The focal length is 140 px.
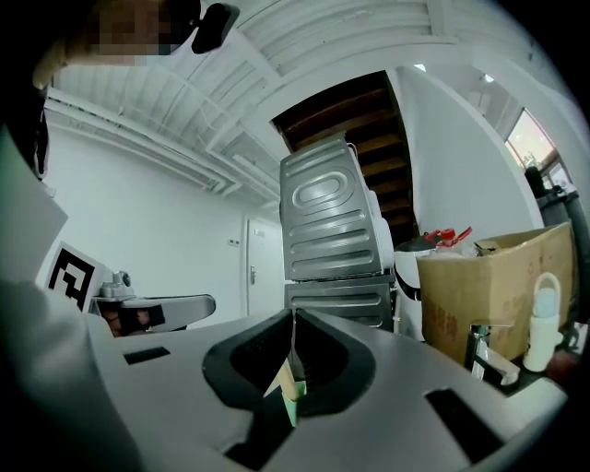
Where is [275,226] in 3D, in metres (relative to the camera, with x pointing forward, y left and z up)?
(3.119, 0.454, 0.278)

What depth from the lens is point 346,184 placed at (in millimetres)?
638

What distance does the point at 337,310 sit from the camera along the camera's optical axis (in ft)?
1.795

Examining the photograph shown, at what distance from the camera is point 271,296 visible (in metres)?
2.548

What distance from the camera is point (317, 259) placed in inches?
25.28

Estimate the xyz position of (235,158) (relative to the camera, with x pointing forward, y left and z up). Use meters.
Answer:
(1.489, 0.730, 0.987)

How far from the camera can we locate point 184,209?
155.1cm

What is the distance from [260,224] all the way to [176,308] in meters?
2.713

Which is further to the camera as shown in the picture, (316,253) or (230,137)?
(230,137)

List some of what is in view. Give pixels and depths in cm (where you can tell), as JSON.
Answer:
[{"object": "cream handle", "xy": [279, 379]}, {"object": "cardboard box", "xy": [479, 295]}, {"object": "grey metal appliance", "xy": [332, 221], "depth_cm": 64.0}]

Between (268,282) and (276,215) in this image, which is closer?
(268,282)

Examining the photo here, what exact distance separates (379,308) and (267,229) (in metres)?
2.642

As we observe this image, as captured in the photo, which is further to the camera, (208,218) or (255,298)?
(255,298)

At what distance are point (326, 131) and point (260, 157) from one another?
1010 millimetres

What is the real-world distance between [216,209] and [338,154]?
193.7 cm

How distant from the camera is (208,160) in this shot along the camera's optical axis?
1431 mm

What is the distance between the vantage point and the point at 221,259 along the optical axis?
1898 millimetres

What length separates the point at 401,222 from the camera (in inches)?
70.40
